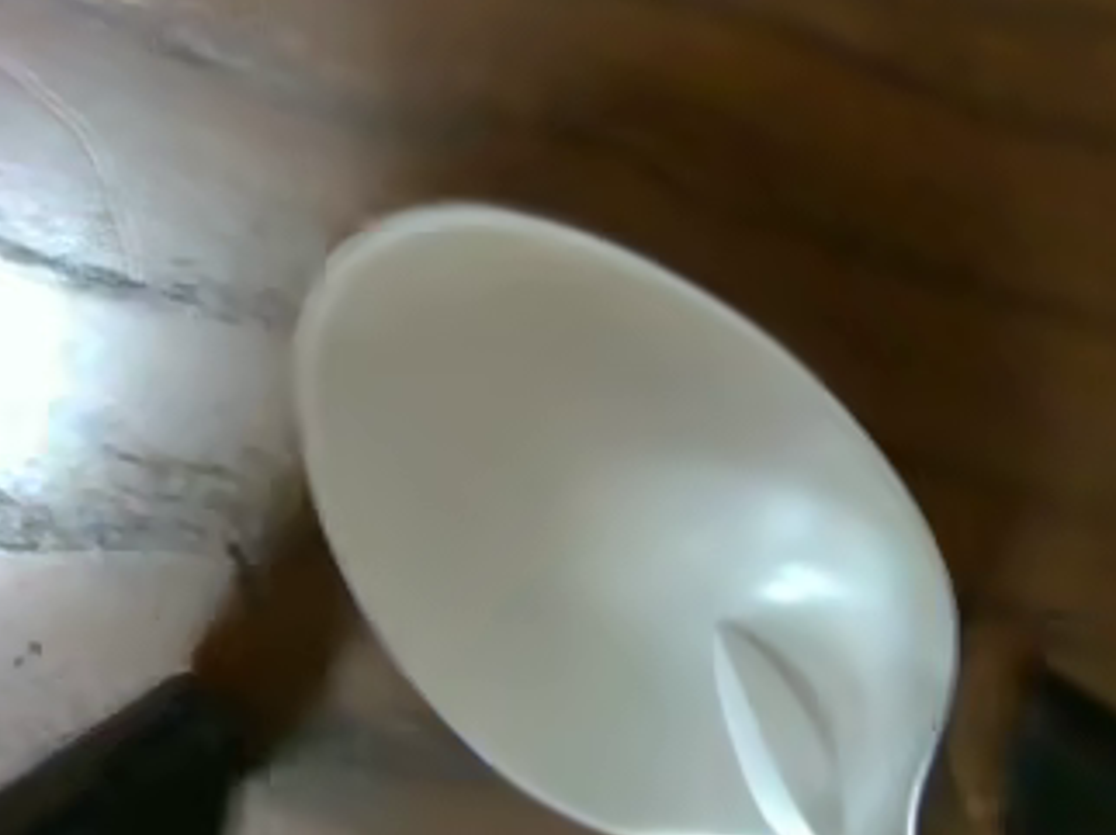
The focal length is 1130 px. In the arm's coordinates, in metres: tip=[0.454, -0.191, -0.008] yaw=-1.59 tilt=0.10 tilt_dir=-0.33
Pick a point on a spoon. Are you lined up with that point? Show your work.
Spoon: pixel (608, 531)
Going straight down, the gripper lands at: (590, 764)
Error right in the picture ≈ 0.002 m
Error up in the picture ≈ 0.025 m
Picture right, in the arm's axes = (cos(yaw), sin(yaw)) = (cos(-1.59), sin(-1.59)) = (-0.019, -1.000)
Picture up, in the arm's axes = (-sin(yaw), cos(yaw)) = (1.000, -0.019)
Move = error right × picture right + error up × picture up = 0.002 × (-0.019, -1.000) + 0.025 × (1.000, -0.019) = (0.025, -0.002) m
Goal = tip + move = (0.454, -0.191) + (0.025, -0.002) = (0.479, -0.193) m
Length of the move = √(0.025² + (-0.002)²) = 0.025 m
Lined up (within 0.02 m)? 0.025 ≥ 0.02, so no
